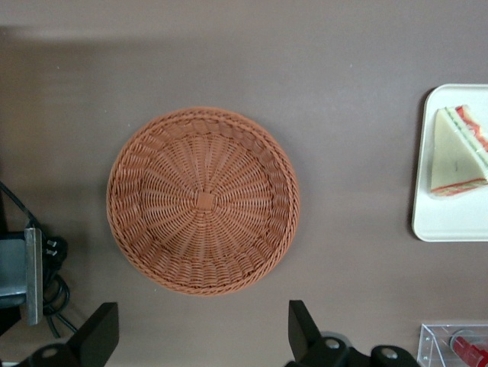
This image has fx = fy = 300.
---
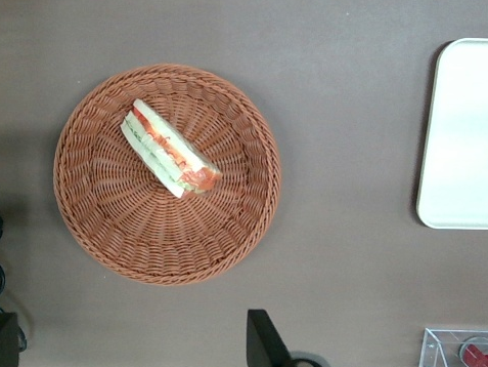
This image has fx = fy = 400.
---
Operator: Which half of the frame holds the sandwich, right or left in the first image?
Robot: right
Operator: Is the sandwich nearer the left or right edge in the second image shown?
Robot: left
